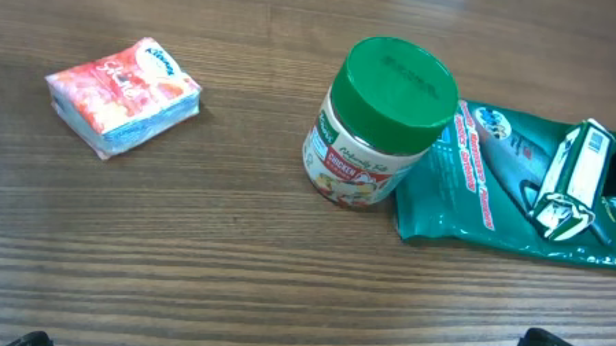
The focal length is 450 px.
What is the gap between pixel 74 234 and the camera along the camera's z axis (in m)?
0.23

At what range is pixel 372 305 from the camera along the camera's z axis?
0.26 m

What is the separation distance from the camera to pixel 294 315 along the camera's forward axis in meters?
0.24

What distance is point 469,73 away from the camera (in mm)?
410

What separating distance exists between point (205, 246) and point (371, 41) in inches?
5.74

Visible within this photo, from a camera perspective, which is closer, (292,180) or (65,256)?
(65,256)

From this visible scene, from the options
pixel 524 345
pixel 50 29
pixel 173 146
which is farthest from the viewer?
pixel 50 29

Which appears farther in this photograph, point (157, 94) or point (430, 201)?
point (430, 201)

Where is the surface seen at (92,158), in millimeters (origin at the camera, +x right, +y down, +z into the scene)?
(-126, -8, 256)

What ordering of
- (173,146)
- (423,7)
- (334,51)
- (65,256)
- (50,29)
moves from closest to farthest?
(65,256) → (173,146) → (50,29) → (334,51) → (423,7)

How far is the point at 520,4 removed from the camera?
50.9cm

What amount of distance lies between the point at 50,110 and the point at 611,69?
1.744 ft

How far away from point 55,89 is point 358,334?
0.712ft

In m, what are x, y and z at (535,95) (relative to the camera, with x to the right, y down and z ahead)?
(0.209, -0.071, 0.420)

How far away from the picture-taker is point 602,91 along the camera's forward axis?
0.46 meters

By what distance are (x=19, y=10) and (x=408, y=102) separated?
27.0 cm

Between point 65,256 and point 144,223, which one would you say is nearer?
point 65,256

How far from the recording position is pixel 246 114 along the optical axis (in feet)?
1.01

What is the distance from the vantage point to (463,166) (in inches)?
12.50

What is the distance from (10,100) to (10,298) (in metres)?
0.12

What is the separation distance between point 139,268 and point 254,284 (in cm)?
6.2

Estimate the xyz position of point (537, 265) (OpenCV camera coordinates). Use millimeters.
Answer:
(157, 64, 308)

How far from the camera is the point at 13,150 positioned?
0.24m
